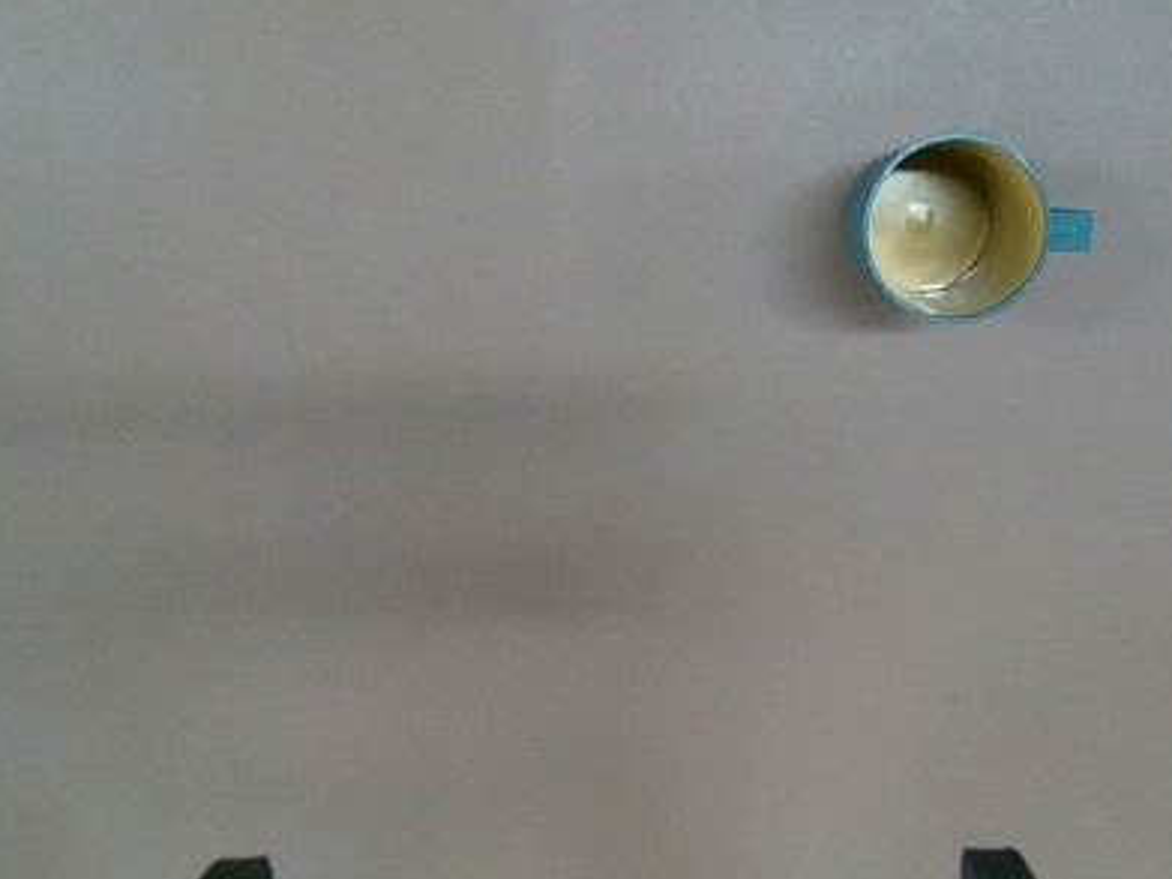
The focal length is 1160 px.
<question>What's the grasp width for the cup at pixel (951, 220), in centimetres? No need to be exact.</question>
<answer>10 centimetres</answer>
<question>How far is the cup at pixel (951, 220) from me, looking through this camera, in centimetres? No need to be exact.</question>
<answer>60 centimetres from the camera.</answer>
